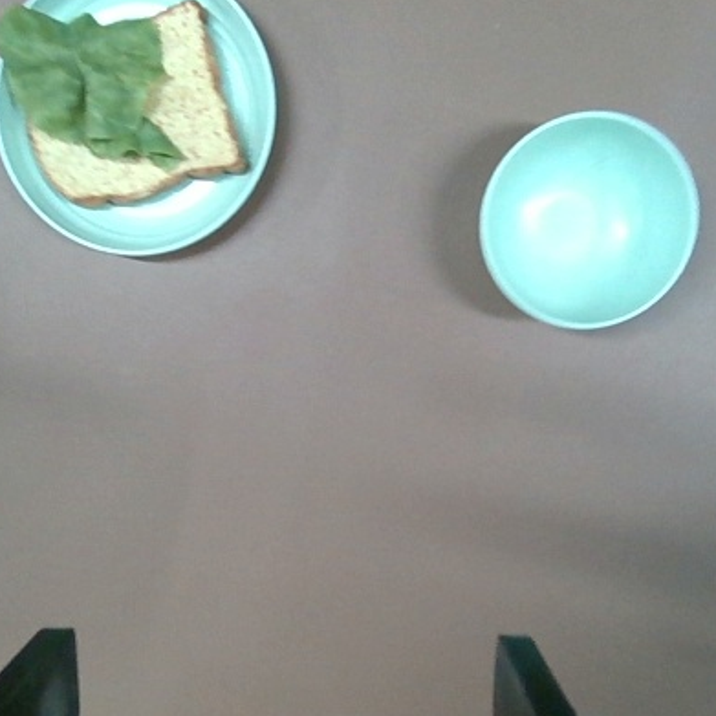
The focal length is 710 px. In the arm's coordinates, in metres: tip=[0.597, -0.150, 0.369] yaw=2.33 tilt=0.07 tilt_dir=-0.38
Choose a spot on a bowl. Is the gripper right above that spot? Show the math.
Bowl: at (592, 200)
Where the gripper would land: (349, 428)
Error right in the image ≈ 0.173 m
Error up in the image ≈ 0.160 m
Image right, in the arm's axes = (cos(yaw), sin(yaw)) = (cos(2.33), sin(2.33)) = (-0.688, 0.725)
Image up, in the arm's axes = (-sin(yaw), cos(yaw)) = (-0.725, -0.688)
Move = error right * image right + error up * image up = 0.173 * (-0.688, 0.725) + 0.160 * (-0.725, -0.688) = (-0.235, 0.015) m
Goal = tip + move = (0.597, -0.150) + (-0.235, 0.015) = (0.362, -0.135) m
Length of the move = sqrt((-0.235)^2 + 0.015^2) = 0.235 m
Lined up (within 0.02 m)? 0.235 >= 0.02, so no
